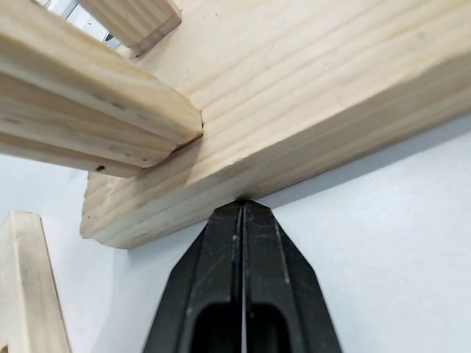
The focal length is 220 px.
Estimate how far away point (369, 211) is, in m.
0.07
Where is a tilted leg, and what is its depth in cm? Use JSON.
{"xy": [82, 110], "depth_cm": 6.1}
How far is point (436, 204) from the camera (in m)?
0.07
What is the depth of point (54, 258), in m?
0.16
